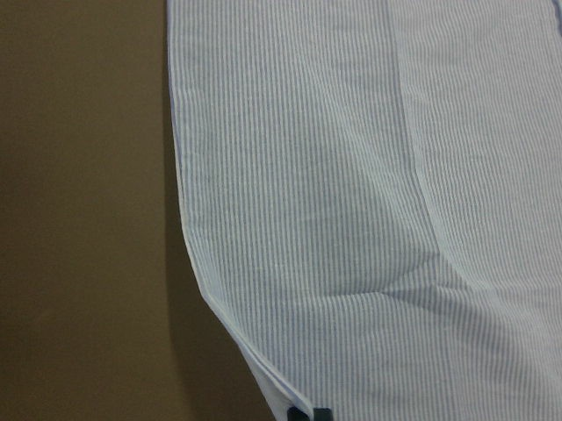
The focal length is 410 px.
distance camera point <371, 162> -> Point <371, 162> sits about 22.0 centimeters away.
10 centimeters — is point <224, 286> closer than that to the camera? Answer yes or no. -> no
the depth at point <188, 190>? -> About 19.9 centimeters from the camera.
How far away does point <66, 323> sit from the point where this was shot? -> About 17.5 centimeters.
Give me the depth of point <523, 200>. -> Estimated at 24.2 centimeters.
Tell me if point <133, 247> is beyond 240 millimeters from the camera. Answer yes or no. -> no
